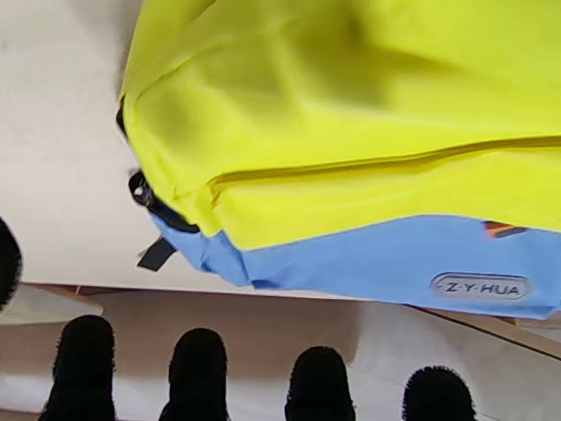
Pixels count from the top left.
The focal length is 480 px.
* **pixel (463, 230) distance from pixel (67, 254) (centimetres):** 43
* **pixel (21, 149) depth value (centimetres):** 34
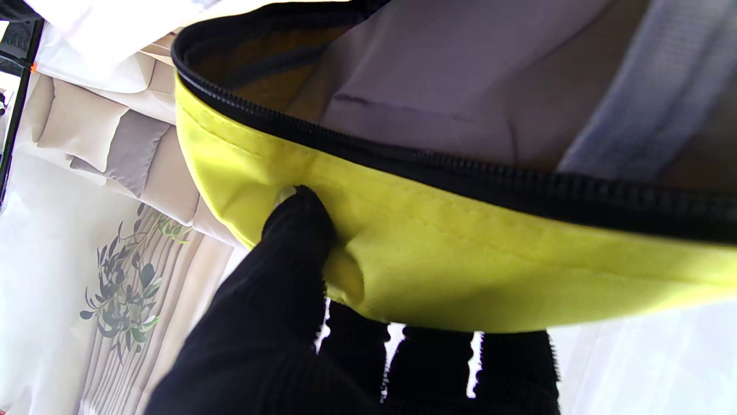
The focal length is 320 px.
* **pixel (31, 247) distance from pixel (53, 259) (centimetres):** 7
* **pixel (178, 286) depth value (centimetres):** 64
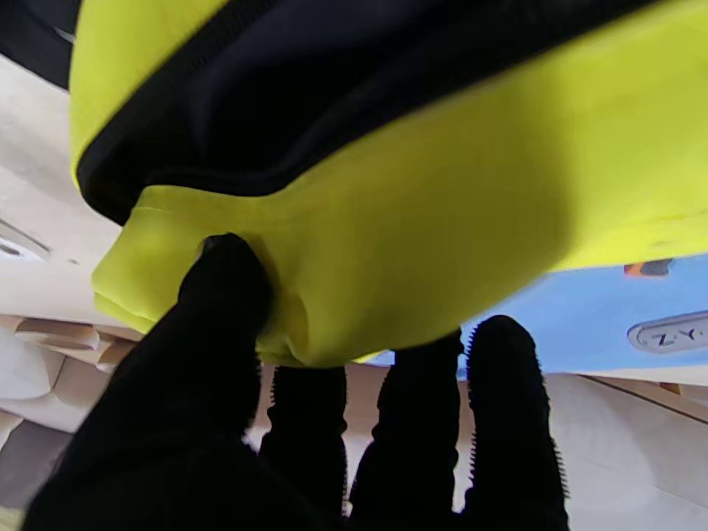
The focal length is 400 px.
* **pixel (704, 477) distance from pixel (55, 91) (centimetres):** 68
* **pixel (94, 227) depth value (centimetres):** 32
